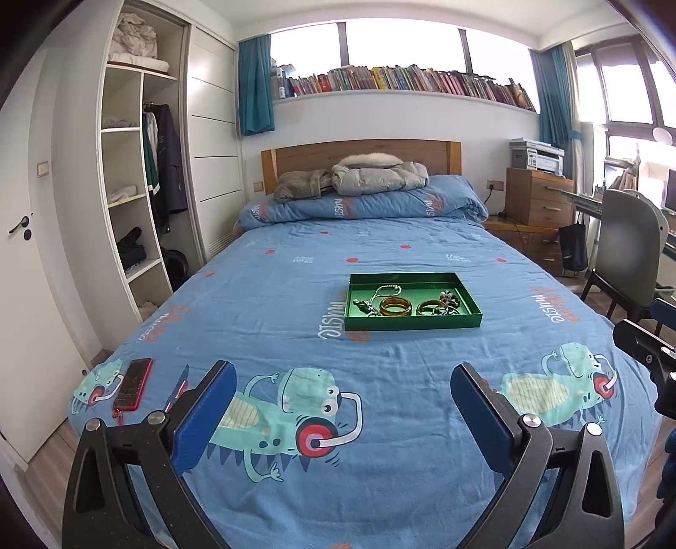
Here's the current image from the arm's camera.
[INFO] the red phone at pixel (133, 383) depth (from camera): 0.412 m.
[INFO] nearer the camera, the point at (326, 482) or the green tray at pixel (412, 325): The point at (326, 482).
[INFO] the green tray at pixel (412, 325) to the red phone at pixel (133, 383) straight line: 0.641 m.
[INFO] measured distance the point at (166, 117) to the point at (293, 275): 1.359 m.
[INFO] real distance the point at (541, 387) to the point at (188, 457): 0.507 m.
[INFO] depth reading for the point at (388, 229): 1.262 m.
